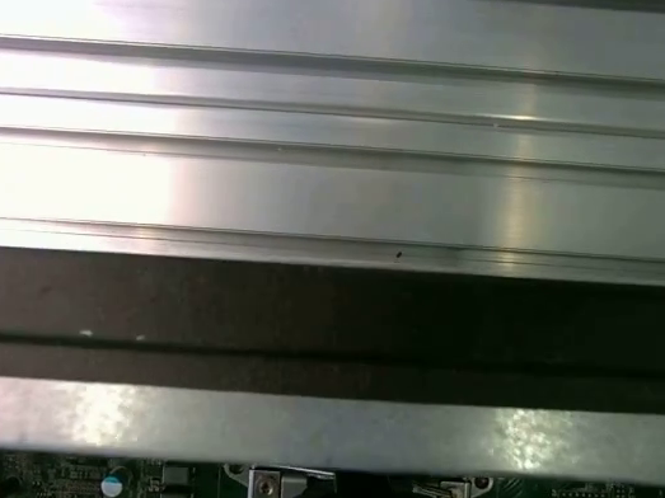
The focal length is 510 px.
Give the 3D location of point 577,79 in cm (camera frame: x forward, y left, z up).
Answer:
(22.3, -10.7, 7.4)

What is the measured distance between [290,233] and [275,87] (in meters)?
0.064

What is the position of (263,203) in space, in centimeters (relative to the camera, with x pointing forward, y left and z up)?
(22.9, 3.1, 2.0)

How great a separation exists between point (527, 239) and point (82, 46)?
21.2cm

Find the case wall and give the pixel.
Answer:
(331, 328)

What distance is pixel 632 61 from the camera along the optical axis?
8.69 inches

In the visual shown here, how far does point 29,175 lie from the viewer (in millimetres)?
214

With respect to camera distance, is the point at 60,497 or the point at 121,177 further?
the point at 121,177

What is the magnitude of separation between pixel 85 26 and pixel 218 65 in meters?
0.057

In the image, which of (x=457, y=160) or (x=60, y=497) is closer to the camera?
(x=60, y=497)

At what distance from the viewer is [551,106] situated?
8.87 inches

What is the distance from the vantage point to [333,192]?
23.0cm

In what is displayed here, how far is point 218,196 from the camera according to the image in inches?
8.95

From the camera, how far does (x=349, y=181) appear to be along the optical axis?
0.755 feet

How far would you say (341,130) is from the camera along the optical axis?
0.227 m

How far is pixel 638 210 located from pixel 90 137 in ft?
0.810

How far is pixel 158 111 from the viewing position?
0.220 metres
